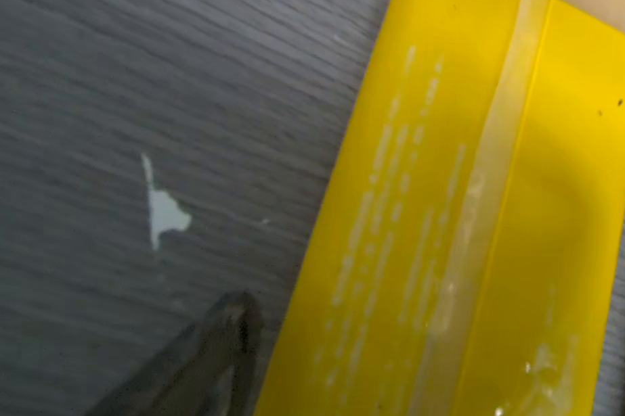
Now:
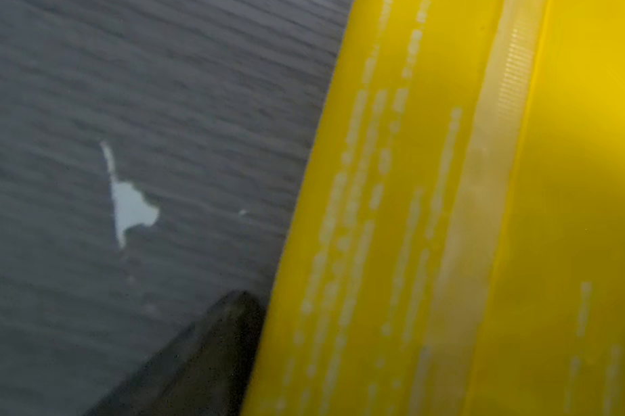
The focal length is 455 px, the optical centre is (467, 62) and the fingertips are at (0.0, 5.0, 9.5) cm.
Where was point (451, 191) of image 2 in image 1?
[456, 210]
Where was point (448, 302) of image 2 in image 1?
[449, 299]
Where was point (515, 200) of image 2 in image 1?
[504, 219]
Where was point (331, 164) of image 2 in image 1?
[360, 183]
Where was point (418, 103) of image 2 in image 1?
[433, 137]
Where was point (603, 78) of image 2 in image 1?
[572, 125]
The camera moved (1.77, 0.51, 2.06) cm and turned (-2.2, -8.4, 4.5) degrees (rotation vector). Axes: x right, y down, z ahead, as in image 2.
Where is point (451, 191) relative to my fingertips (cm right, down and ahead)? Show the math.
In image 1: (456, 210)
Lens distortion: small
Without the rotation = (456, 210) rotated by (2.2, 8.4, -4.5) degrees = (534, 190)
Disparity in x = 534 - 451 = 83 px
Pixels from centre = 534 - 467 = 67 px
Depth = (focal length * move right - pixels from centre * move ahead) / disparity = (455 * 1.77 - 67 * 2.06) / 83 = (805.35 - 138.02) / 83 = 667.33 / 83 = 8.0 cm
Right of the camera ~ -0.3 cm
Down from the camera ~ 2.1 cm
From the fingertips = (right, down, depth) - fingertips = (-0.3, 2.1, 8.0) - (0.0, 5.0, 9.5) = (-0.3, -2.9, -1.5) cm
Would the fingertips close on that exact spot? no
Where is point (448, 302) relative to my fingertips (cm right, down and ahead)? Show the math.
In image 1: (449, 299)
Lens distortion: small
Without the rotation = (449, 299) rotated by (2.2, 8.4, -4.5) degrees = (533, 277)
Disparity in x = 533 - 448 = 85 px
Pixels from centre = 533 - 467 = 66 px
Depth = (focal length * move right - pixels from centre * move ahead) / disparity = (455 * 1.77 - 66 * 2.06) / 85 = (805.35 - 135.96) / 85 = 669.39 / 85 = 7.9 cm
Right of the camera ~ -0.3 cm
Down from the camera ~ 3.9 cm
From the fingertips = (right, down, depth) - fingertips = (-0.3, 3.9, 7.9) - (0.0, 5.0, 9.5) = (-0.3, -1.1, -1.6) cm
Would the fingertips close on that exact spot? maybe
